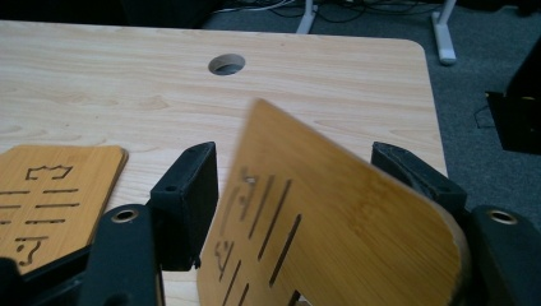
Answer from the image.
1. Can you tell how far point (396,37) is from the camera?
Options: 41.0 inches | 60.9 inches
60.9 inches
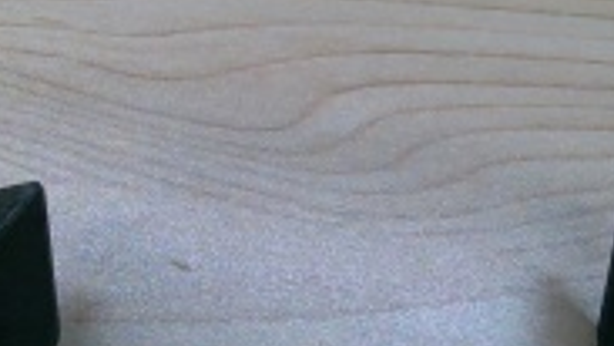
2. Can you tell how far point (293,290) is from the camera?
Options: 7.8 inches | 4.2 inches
4.2 inches
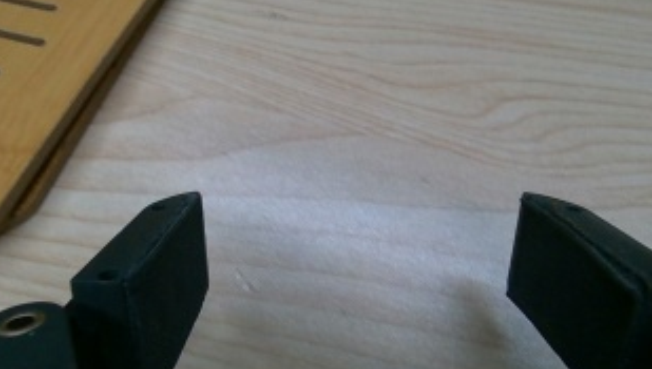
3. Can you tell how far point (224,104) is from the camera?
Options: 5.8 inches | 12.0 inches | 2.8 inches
5.8 inches
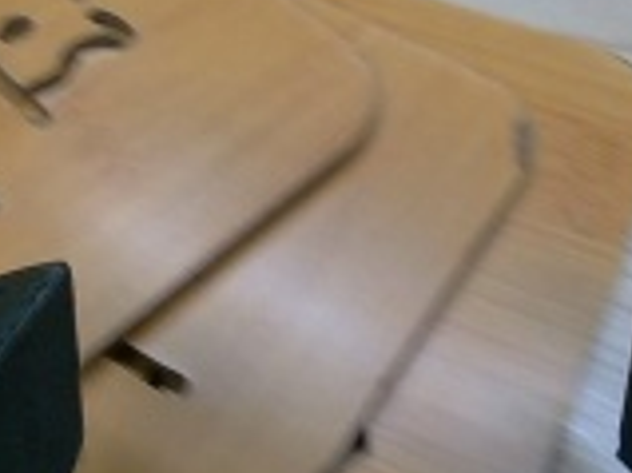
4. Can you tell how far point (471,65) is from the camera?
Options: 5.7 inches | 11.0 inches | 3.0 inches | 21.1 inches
5.7 inches
